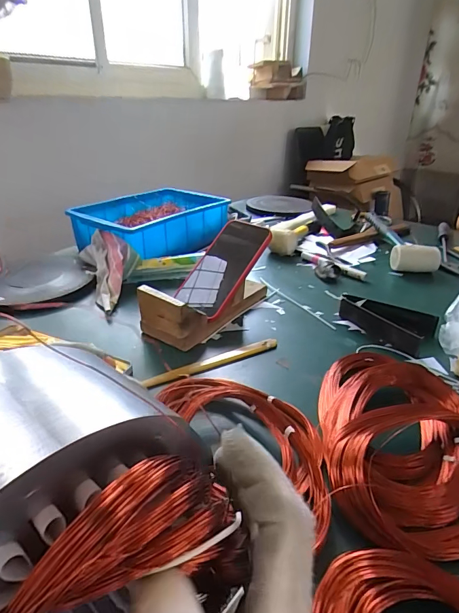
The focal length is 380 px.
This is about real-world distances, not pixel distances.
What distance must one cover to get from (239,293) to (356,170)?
135.8cm

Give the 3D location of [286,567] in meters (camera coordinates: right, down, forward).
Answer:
(0.020, 0.091, 0.134)

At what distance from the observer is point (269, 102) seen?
1.726 metres

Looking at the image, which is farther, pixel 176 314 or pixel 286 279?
pixel 286 279

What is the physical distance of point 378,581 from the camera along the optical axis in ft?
0.807

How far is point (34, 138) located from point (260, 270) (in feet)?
3.472

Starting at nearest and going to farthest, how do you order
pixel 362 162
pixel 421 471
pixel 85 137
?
pixel 421 471 → pixel 85 137 → pixel 362 162

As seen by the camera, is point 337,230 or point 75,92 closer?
point 337,230

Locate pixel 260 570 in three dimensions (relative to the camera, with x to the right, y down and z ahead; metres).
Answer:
(0.011, 0.094, 0.137)

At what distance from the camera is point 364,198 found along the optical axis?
174.7 centimetres

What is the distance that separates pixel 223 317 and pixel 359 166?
4.713ft

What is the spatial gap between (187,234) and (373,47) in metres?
1.991

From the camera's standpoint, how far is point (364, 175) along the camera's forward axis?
66.41 inches

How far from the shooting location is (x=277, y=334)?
0.530 m

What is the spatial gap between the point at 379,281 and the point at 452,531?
18.03 inches

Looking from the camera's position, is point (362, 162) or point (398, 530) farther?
point (362, 162)

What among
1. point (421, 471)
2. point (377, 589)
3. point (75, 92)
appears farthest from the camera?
point (75, 92)

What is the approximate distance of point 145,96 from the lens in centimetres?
125.5

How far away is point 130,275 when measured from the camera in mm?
650

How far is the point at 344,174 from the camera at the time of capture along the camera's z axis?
5.555ft

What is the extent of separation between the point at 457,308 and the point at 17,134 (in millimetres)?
1412

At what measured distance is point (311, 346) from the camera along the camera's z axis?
50.5cm

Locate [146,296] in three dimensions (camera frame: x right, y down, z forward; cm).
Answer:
(-10.8, -1.3, 49.6)
